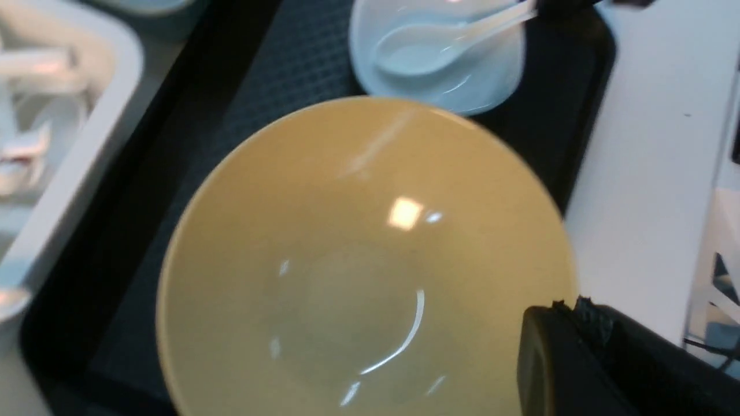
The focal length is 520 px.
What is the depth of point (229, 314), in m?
0.31
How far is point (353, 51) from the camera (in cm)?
39.4
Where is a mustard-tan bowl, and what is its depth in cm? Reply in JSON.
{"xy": [347, 260], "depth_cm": 36.6}
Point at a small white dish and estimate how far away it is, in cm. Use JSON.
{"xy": [491, 74], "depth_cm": 40.8}
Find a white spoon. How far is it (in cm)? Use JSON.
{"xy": [416, 52], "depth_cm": 41.3}
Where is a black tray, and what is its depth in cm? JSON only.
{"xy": [277, 63], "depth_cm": 41.1}
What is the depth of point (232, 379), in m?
0.29
